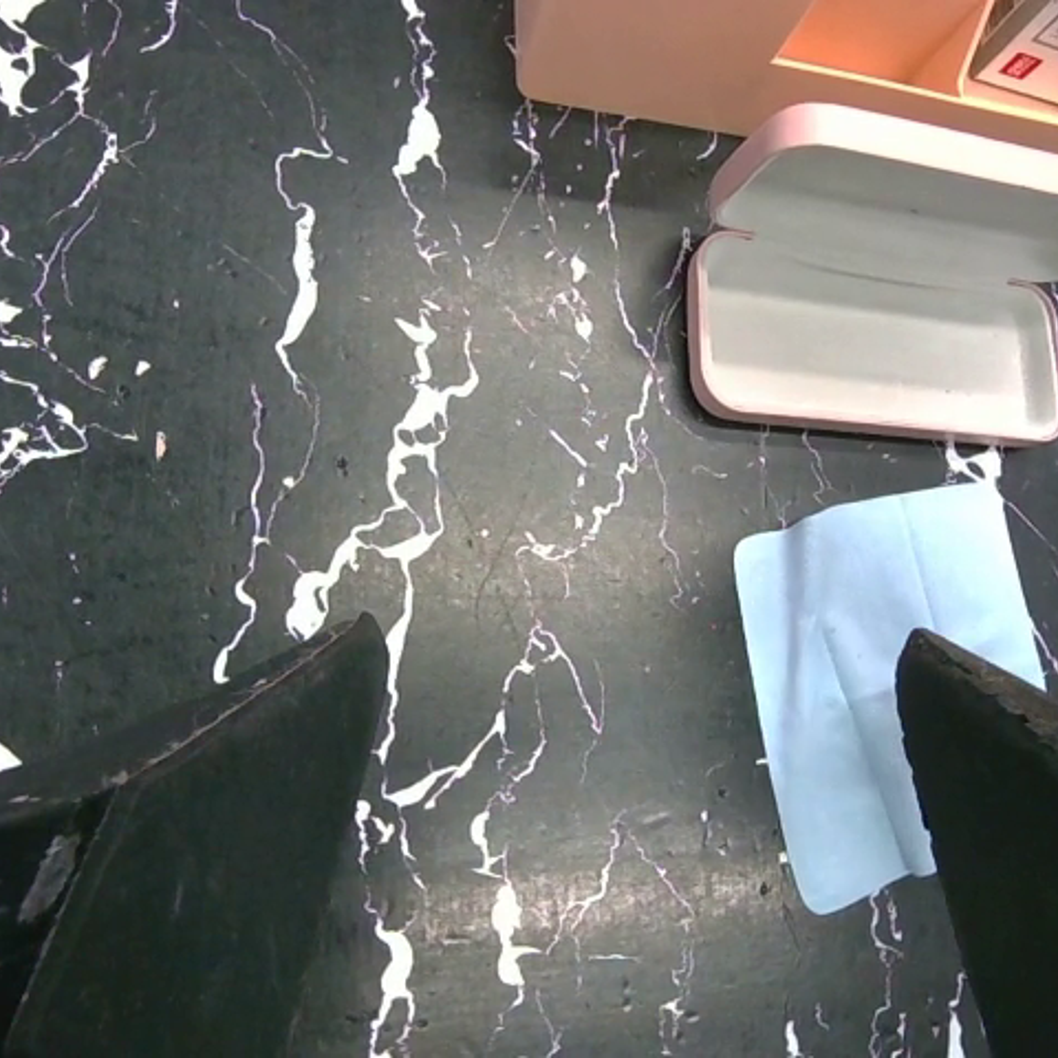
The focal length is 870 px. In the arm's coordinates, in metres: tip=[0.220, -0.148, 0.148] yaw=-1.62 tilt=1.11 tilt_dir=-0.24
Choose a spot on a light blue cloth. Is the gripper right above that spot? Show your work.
Light blue cloth: pixel (836, 585)
Going straight down, the gripper lands at: (494, 675)
Gap right in the picture ≈ 0.124 m
Gap up in the picture ≈ 0.035 m
Picture right, in the arm's axes = (cos(yaw), sin(yaw)) = (cos(-1.62), sin(-1.62)) = (-0.049, -0.999)
Picture up, in the arm's axes = (-sin(yaw), cos(yaw)) = (0.999, -0.049)
Move = gap right · picture right + gap up · picture up = 0.124 · (-0.049, -0.999) + 0.035 · (0.999, -0.049) = (0.029, -0.126) m
New position = tip + move = (0.220, -0.148) + (0.029, -0.126) = (0.249, -0.274) m
Length of the move = √(0.029² + (-0.126)²) = 0.129 m
Lined up (within 0.02 m)? 0.129 ≥ 0.02, so no
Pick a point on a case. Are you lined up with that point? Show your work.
Case: pixel (867, 298)
Going straight down, the gripper lands at: (494, 675)
Gap right in the picture ≈ 0.140 m
Gap up in the picture ≈ 0.150 m
Picture right, in the arm's axes = (cos(yaw), sin(yaw)) = (cos(-1.62), sin(-1.62)) = (-0.049, -0.999)
Picture up, in the arm's axes = (-sin(yaw), cos(yaw)) = (0.999, -0.049)
Move = gap right · picture right + gap up · picture up = 0.140 · (-0.049, -0.999) + 0.150 · (0.999, -0.049) = (0.143, -0.147) m
New position = tip + move = (0.220, -0.148) + (0.143, -0.147) = (0.363, -0.295) m
Length of the move = √(0.143² + (-0.147)²) = 0.205 m
Lined up (within 0.02 m)? 0.205 ≥ 0.02, so no
